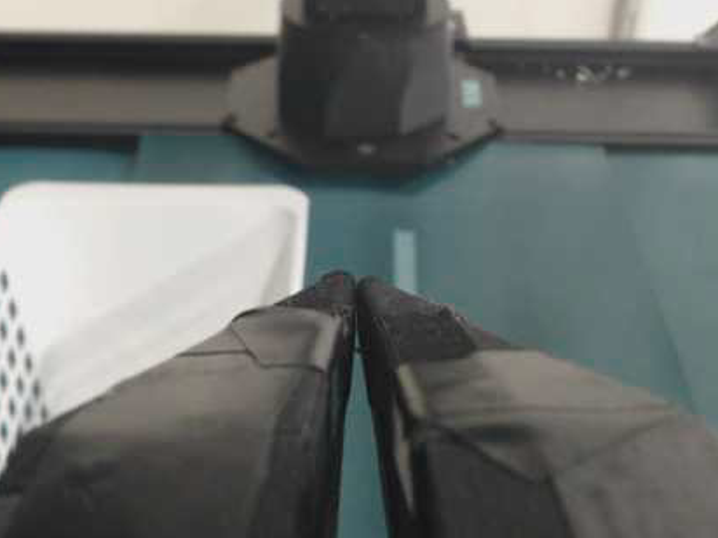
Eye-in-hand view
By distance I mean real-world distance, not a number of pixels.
<question>Please give distance of the point at (710, 277) from the point at (232, 263). Answer in a sentence.</question>
<answer>Between the point at (710, 277) and the point at (232, 263), the distance is 30.8 cm.</answer>
<question>Need the farther of the point at (232, 263) and the point at (405, 60) from the camera. Answer in a sentence.</question>
<answer>Of the point at (232, 263) and the point at (405, 60), the more remote from the camera is the point at (405, 60).</answer>
<question>What's the straight distance from the point at (635, 9) over to the point at (452, 124)? Answer in a sentence.</question>
<answer>The point at (635, 9) and the point at (452, 124) are 76.4 cm apart.</answer>
<question>Based on this photo, what's the distance between the point at (556, 262) and the point at (405, 60)? Answer in a sentence.</question>
<answer>The segment joining the point at (556, 262) and the point at (405, 60) has a length of 17.0 cm.</answer>
<question>Let me know the depth of the point at (452, 124). Answer in a sentence.</question>
<answer>Seen from the camera, the point at (452, 124) lies at a depth of 77.6 cm.</answer>
